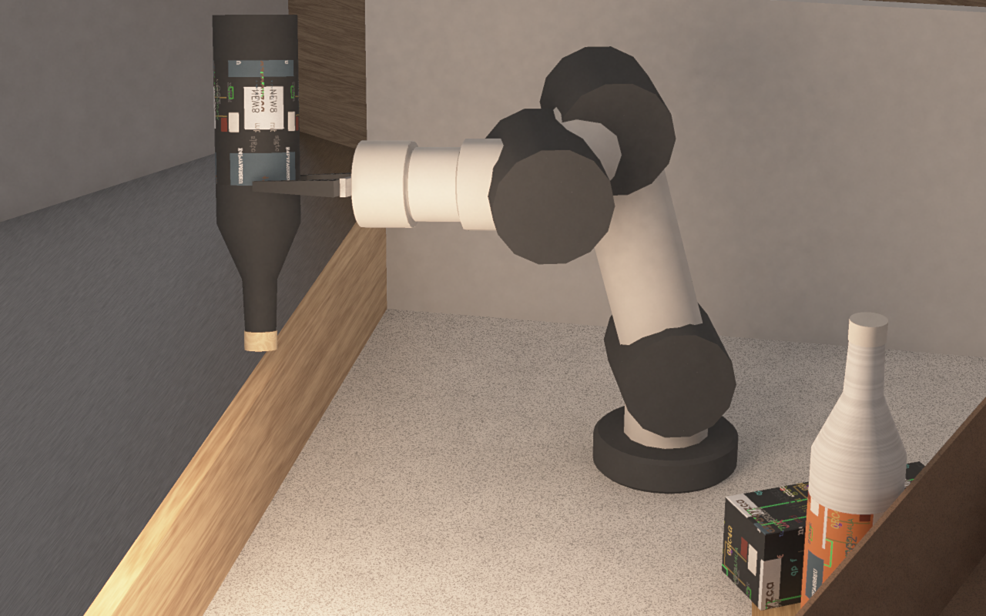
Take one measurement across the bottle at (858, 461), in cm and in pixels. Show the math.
Actual span ≈ 7.5 cm
Edges: (810, 458), (906, 465)
Span in the image = √((906 − 810)² + (465 − 458)²) = 96 px
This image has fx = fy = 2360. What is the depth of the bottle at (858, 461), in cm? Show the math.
Distance = focal length × actual span / span in the image = 2360 × 7.5 / 96 = 184.4 cm
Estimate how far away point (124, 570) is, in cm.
183.4
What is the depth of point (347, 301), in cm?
243.8
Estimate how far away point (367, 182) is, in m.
2.066
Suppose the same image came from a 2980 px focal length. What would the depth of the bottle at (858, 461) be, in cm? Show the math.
Distance = focal length × actual span / span in the image = 2980 × 7.5 / 96 = 232.8 cm
